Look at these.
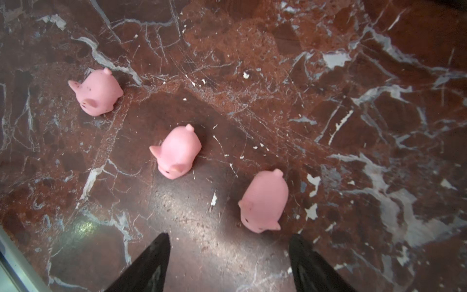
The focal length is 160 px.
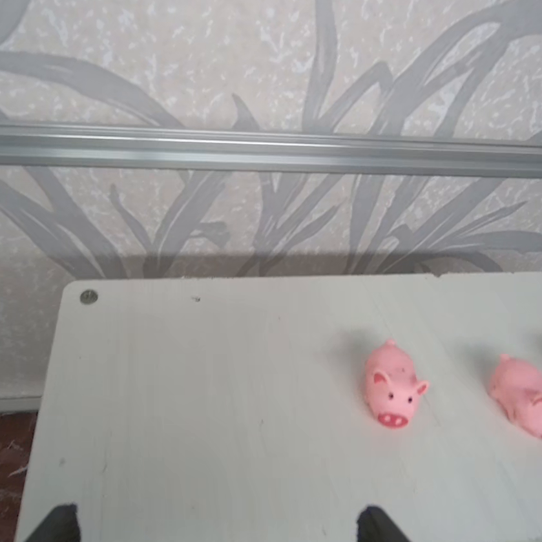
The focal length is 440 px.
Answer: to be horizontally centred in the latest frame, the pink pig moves left.
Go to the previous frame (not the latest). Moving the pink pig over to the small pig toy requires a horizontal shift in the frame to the left.
